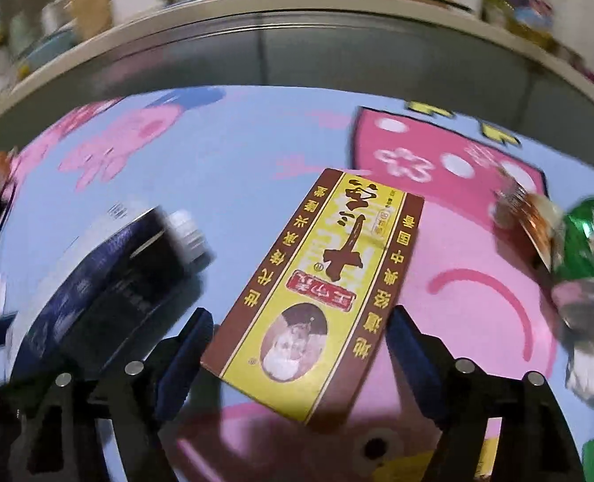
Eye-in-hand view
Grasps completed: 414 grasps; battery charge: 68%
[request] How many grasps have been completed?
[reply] A total of 414 grasps have been completed.
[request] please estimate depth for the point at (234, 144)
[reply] 21.8 centimetres.
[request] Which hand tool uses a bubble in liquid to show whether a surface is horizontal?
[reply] A spirit level
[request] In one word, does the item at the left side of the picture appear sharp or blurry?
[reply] Blurry
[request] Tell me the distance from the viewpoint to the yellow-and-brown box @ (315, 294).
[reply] 11.0 centimetres.
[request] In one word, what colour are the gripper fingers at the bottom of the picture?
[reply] Black
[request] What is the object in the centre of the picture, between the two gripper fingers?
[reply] It is a box printed with Chinese characters and an oval portrait.
